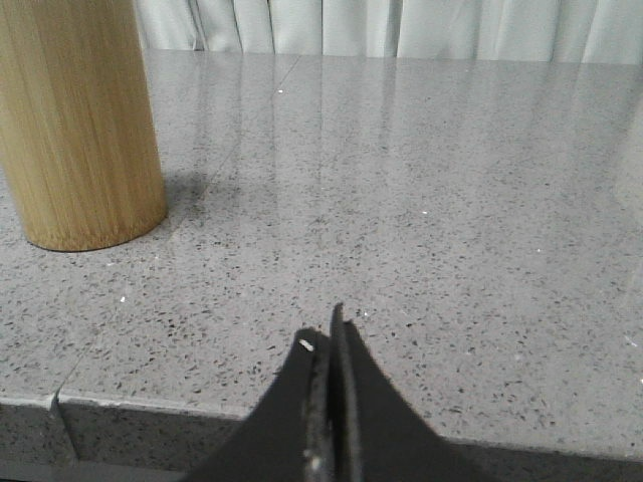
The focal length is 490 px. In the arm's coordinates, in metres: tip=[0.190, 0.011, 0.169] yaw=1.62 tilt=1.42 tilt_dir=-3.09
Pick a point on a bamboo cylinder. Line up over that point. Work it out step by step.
Bamboo cylinder: at (75, 121)
Where the gripper would land: below the picture
Offset right in the picture ≈ -0.119 m
Offset up in the picture ≈ 0.147 m
Picture right, in the arm's axes = (cos(yaw), sin(yaw)) = (cos(1.62), sin(1.62)) = (-0.049, 0.999)
Picture up, in the arm's axes = (-sin(yaw), cos(yaw)) = (-0.999, -0.049)
Move = offset right * picture right + offset up * picture up = -0.119 * (-0.049, 0.999) + 0.147 * (-0.999, -0.049) = (-0.141, -0.126) m
New position = tip + move = (0.190, 0.011) + (-0.141, -0.126) = (0.049, -0.115) m
Distance to move = sqrt((-0.141)^2 + (-0.126)^2) = 0.189 m
Lined up to begin with (within 0.02 m)? 0.189 >= 0.02, so no
